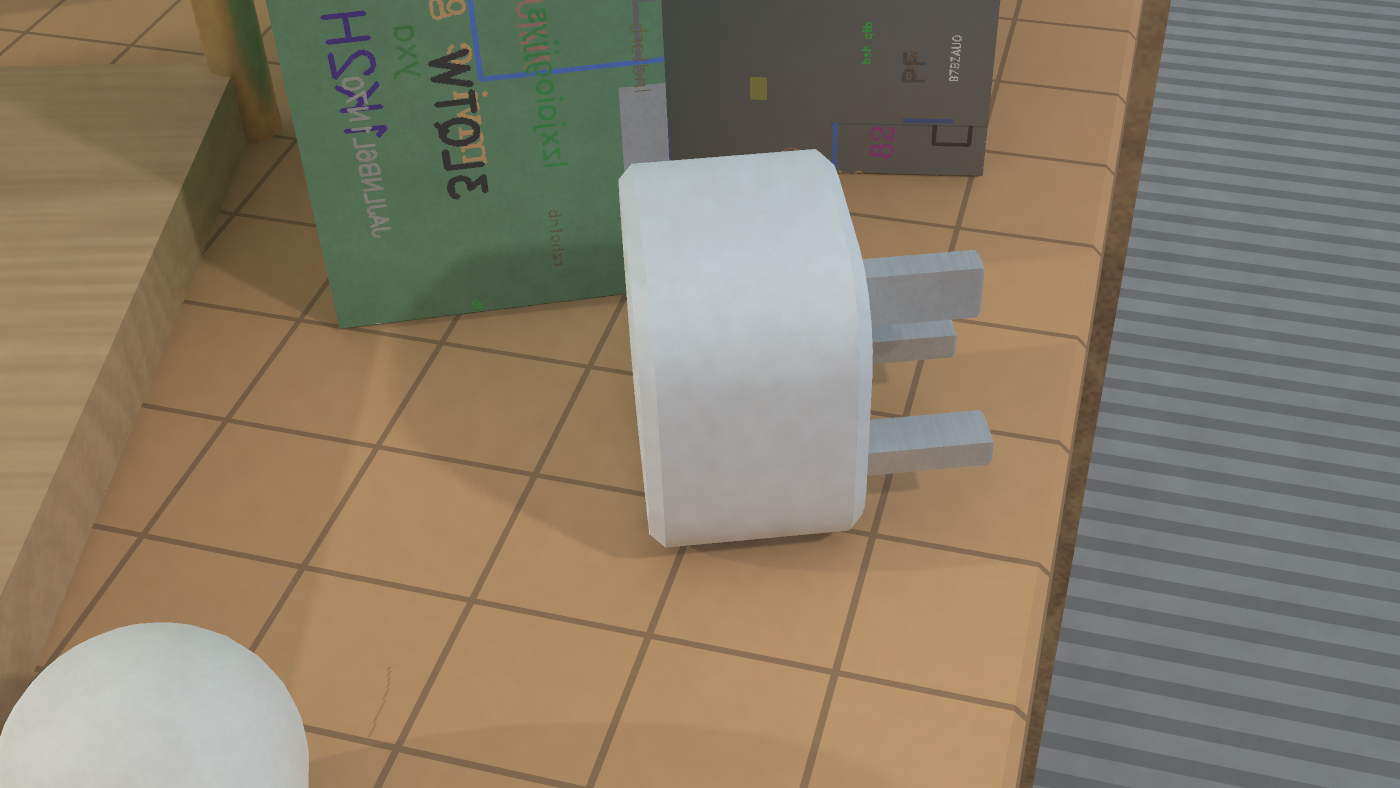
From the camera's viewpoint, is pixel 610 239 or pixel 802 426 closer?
pixel 802 426

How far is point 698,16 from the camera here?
0.267m

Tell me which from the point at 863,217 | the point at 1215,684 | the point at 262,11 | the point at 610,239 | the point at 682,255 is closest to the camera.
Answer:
the point at 682,255

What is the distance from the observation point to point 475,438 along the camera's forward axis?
237 mm

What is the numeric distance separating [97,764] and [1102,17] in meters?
0.242

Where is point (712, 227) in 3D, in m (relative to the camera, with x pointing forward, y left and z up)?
(0.198, -0.002, 0.020)

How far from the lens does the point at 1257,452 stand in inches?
56.08

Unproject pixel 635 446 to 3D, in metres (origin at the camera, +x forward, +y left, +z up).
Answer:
(0.235, 0.009, -0.008)

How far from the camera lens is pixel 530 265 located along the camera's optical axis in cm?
25.4

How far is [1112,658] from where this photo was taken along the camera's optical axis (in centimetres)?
125.9

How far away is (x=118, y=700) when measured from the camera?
16.3cm

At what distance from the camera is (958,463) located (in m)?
0.214

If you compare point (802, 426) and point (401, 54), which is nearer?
point (802, 426)

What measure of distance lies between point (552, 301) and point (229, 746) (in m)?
0.110

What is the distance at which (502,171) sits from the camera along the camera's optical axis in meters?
0.242

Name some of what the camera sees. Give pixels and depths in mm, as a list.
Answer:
- plug [776, 348]: 191 mm

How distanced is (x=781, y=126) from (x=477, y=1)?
2.82 inches

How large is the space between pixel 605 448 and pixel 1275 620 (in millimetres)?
1158
